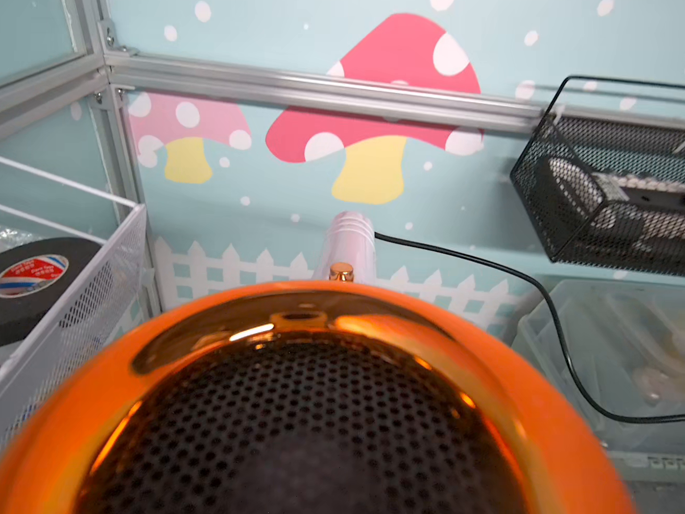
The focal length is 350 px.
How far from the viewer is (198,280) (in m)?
0.609

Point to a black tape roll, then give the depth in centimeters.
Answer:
(24, 287), 19.9 centimeters

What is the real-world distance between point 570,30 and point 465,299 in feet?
1.301

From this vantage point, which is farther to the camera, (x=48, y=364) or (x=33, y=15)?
(x=33, y=15)

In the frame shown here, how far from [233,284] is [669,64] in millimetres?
661

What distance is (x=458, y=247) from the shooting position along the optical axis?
0.600 metres

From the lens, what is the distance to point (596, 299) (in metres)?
0.543

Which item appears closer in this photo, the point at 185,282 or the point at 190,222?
the point at 190,222

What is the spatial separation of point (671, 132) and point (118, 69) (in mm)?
659

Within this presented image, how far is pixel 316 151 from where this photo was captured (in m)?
0.490

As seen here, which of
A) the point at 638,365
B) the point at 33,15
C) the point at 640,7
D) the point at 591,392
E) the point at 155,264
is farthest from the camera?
the point at 155,264

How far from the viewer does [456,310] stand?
0.684 meters

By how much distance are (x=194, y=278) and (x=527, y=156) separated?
0.537 m

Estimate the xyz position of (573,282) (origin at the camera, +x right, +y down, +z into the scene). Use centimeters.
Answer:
(34.1, 3.5, 57.0)

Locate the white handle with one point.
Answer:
(347, 243)

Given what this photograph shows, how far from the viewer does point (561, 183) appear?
415 millimetres

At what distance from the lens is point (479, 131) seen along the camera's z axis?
49.4 cm

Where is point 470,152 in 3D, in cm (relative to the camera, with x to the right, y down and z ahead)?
(17.3, -13.6, 50.9)

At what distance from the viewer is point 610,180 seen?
0.440 meters
